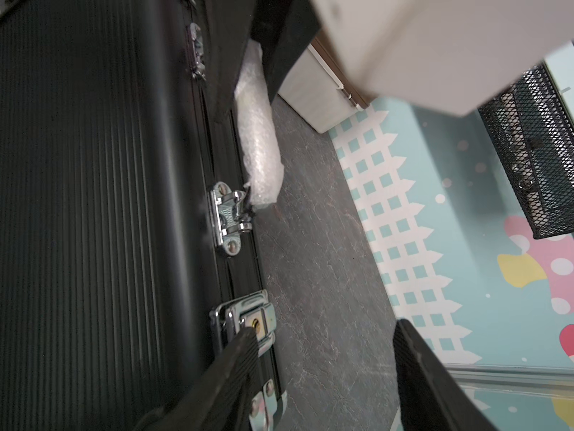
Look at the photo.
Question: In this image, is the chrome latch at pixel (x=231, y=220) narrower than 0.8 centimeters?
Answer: No

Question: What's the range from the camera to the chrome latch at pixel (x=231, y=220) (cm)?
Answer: 11.9 centimeters

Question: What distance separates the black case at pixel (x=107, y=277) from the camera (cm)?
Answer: 10.2 centimeters

